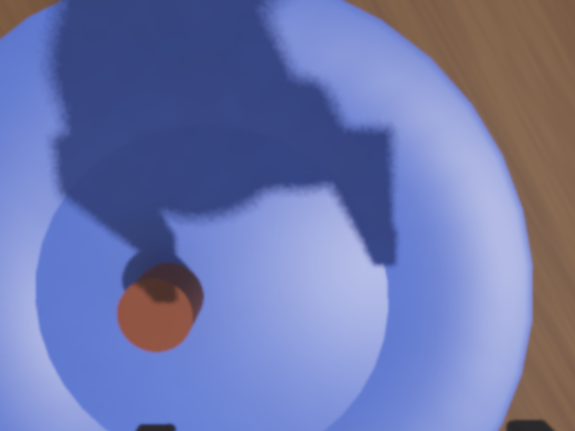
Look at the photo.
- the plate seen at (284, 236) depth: 25.2 cm.
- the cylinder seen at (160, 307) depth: 22.6 cm.
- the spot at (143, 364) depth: 26.0 cm.
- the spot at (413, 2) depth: 24.3 cm.
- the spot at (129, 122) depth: 24.4 cm.
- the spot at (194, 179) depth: 24.9 cm.
